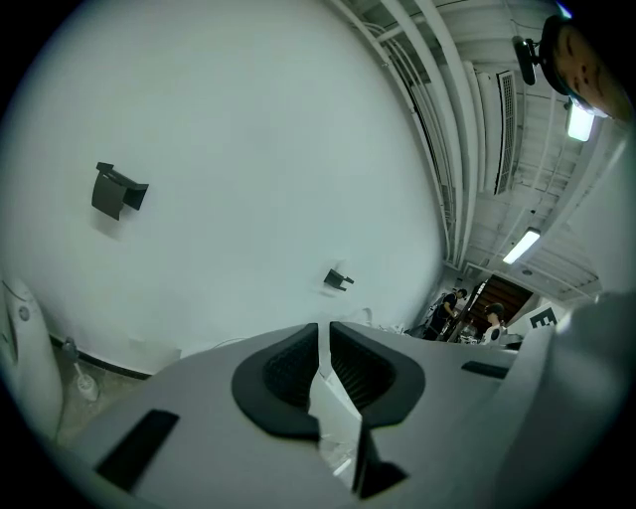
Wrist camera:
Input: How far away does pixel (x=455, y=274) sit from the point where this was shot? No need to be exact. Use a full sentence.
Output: Measured from the camera, pixel (x=455, y=274) is 351cm away.
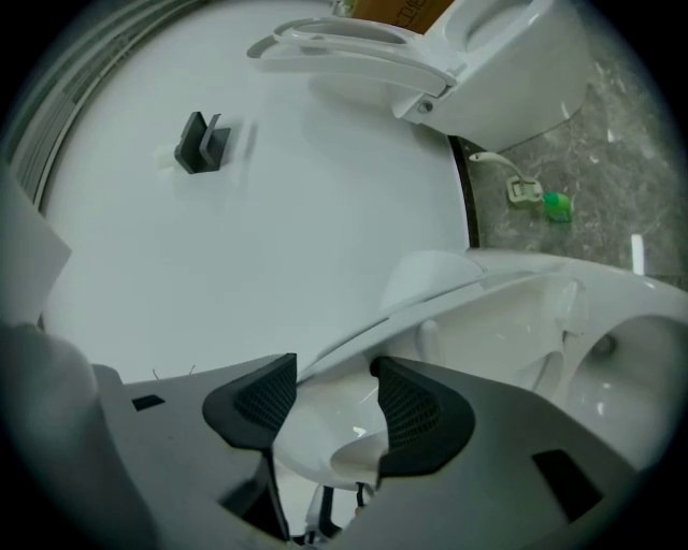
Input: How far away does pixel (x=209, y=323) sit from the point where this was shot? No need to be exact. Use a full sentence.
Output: Measured from the camera, pixel (x=209, y=323) is 34cm away.
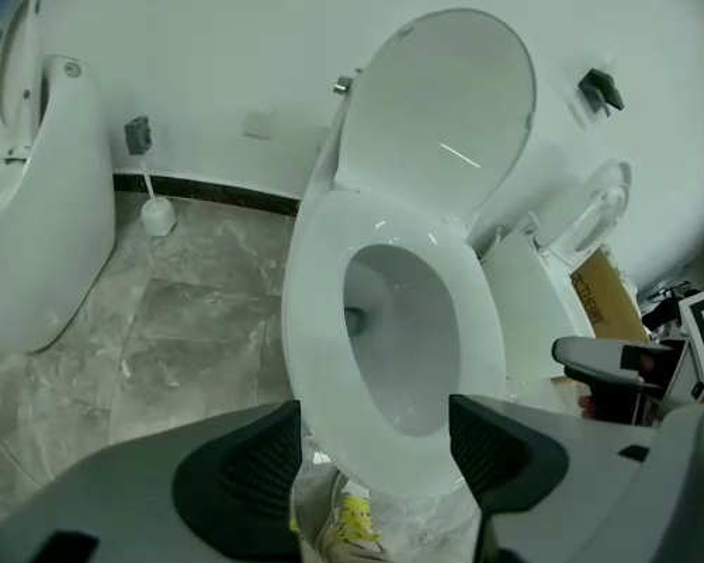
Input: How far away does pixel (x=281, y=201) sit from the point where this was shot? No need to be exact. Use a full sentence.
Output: Measured from the camera, pixel (x=281, y=201) is 82cm away.
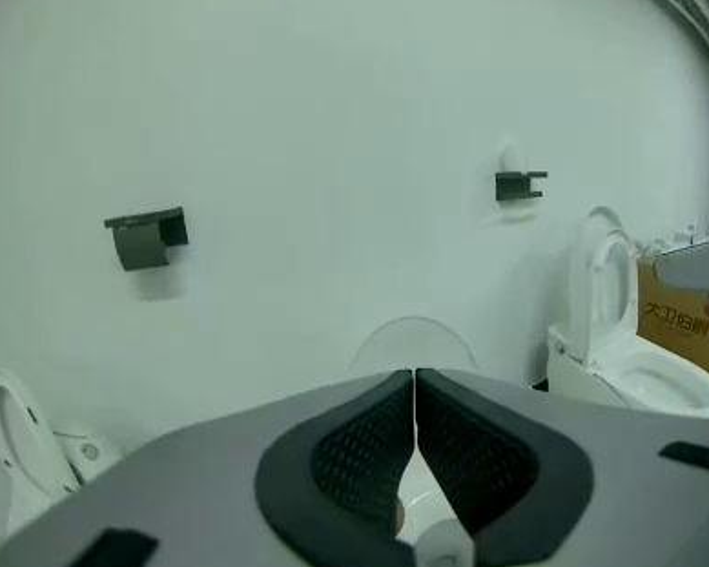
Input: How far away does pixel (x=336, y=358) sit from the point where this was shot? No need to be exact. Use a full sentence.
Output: Measured from the camera, pixel (x=336, y=358) is 87cm away.
